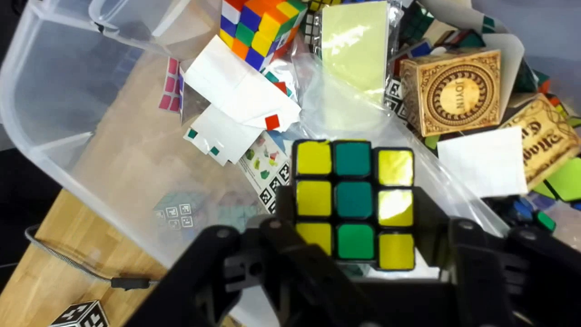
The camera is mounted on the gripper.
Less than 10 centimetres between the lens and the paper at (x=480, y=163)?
No.

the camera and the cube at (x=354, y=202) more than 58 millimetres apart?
Yes.

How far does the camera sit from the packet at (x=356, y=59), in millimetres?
~306 millimetres.

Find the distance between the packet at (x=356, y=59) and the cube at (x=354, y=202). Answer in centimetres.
~20 centimetres.

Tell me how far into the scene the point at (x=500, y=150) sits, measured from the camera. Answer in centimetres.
~26 centimetres.

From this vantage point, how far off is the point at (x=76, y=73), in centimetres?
~23 centimetres.

